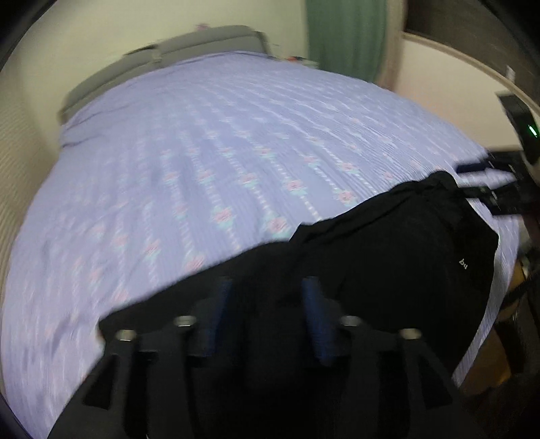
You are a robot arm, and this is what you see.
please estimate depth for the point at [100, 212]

28.1 cm

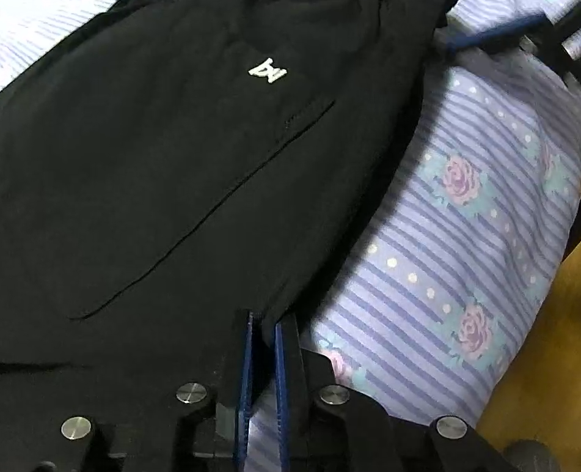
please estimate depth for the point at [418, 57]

16.0 cm

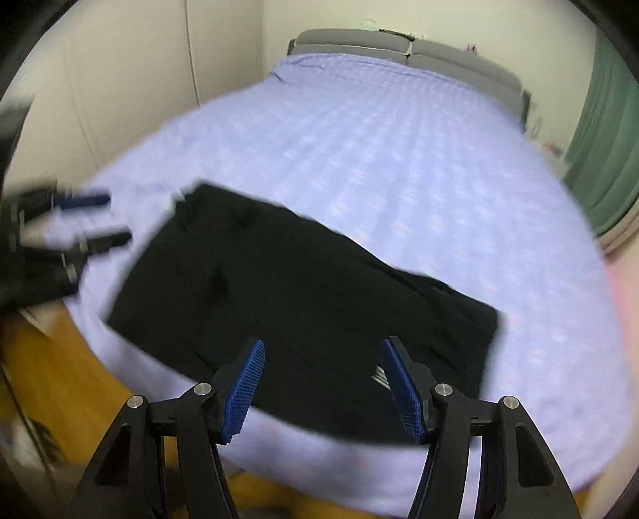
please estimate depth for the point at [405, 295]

28.4 cm

